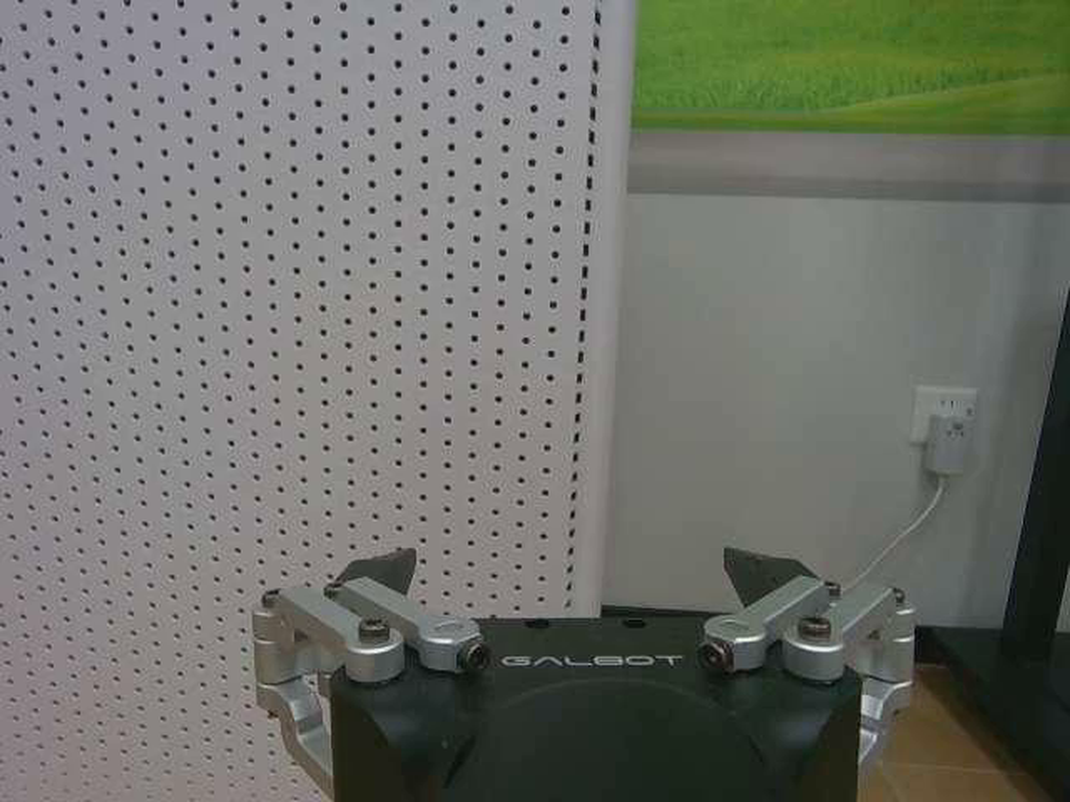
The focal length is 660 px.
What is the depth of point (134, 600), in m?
0.512
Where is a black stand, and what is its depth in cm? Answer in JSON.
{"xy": [1012, 669], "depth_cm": 86.2}
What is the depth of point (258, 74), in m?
0.422
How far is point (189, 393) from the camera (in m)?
0.474
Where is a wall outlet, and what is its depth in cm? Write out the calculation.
Location: (930, 400)
Opposite edges: (913, 415), (975, 415)
Apparent span = 975 − 913 = 62 px
True span ≈ 8.5 cm
Depth = focal length × true span / apparent span = 660 × 8.5 / 62 = 90.5 cm
